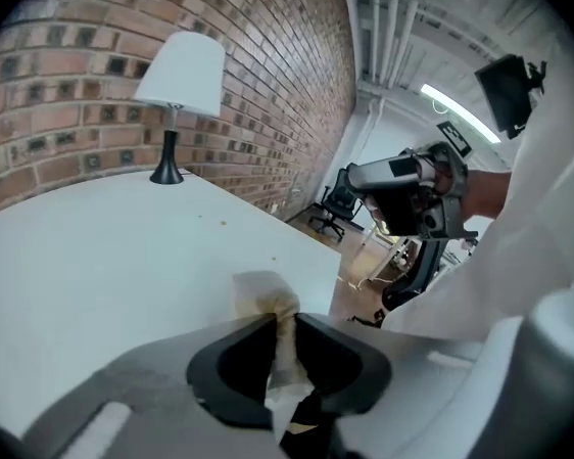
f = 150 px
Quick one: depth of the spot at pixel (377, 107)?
It's 221.6 cm away.
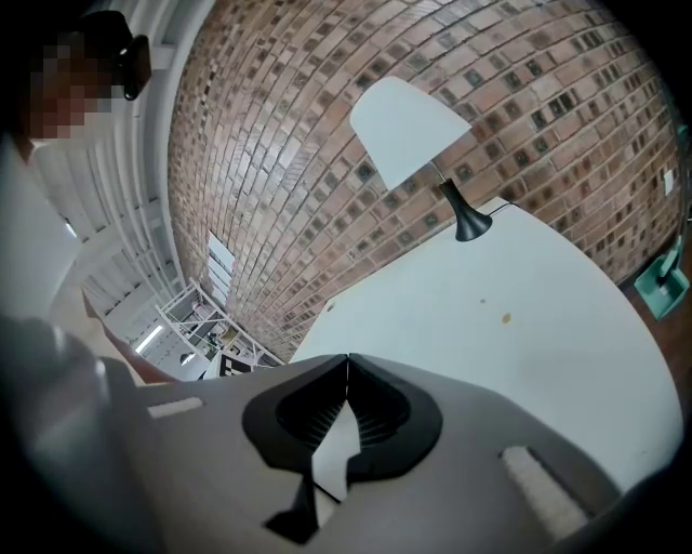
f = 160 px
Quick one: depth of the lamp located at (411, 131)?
It's 20.6 cm away.
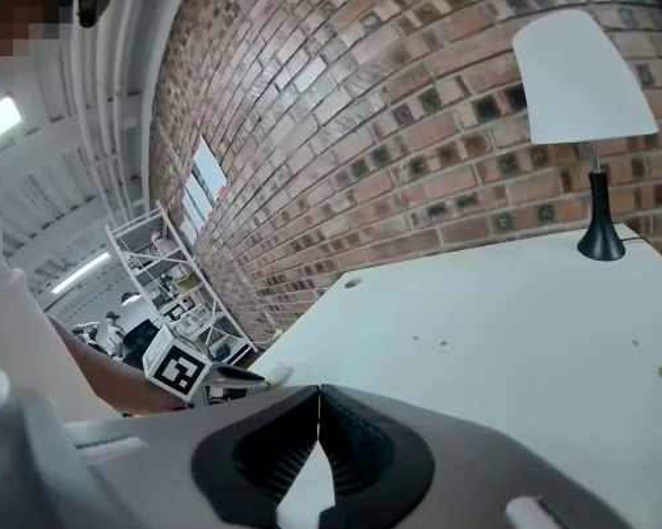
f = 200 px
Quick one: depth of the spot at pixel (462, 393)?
It's 16.8 cm away.
